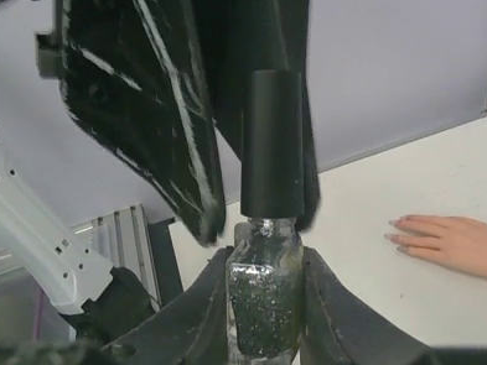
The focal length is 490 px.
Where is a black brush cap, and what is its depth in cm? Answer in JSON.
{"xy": [273, 171], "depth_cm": 11.6}
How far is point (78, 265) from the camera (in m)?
0.50
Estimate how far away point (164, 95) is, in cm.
13.9
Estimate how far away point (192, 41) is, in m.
0.12
